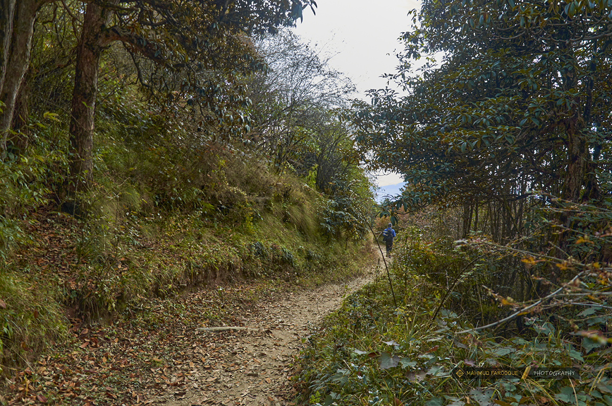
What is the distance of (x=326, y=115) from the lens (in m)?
14.5

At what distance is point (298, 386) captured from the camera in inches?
151

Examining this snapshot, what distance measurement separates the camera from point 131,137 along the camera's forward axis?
7.84 metres

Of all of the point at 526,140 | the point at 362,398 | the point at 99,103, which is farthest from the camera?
the point at 99,103

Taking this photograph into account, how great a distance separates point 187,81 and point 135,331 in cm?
449

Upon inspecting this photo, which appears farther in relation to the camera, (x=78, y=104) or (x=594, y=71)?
(x=78, y=104)

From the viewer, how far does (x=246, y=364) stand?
15.2 ft

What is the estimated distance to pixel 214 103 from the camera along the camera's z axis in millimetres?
6312

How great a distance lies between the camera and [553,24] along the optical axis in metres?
4.10

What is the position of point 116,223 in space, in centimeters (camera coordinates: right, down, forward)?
(-343, 37, 584)

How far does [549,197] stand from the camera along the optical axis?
4938mm

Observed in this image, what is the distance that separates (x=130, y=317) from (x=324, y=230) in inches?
322

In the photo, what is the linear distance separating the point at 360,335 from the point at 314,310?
293 centimetres

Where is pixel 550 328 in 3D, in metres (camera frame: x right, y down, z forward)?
(2.27, 1.17, 2.99)

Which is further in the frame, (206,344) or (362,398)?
(206,344)

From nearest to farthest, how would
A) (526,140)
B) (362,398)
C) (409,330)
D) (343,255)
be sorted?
(362,398) < (409,330) < (526,140) < (343,255)

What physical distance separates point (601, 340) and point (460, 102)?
15.1 ft

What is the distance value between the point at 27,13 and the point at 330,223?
10.0m

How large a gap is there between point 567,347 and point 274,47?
41.3 ft

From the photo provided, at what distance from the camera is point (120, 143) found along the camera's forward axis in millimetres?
7461

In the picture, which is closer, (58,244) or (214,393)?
(214,393)

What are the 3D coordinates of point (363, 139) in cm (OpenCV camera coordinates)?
(111, -124, 625)

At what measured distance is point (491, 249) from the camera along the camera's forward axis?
287 centimetres
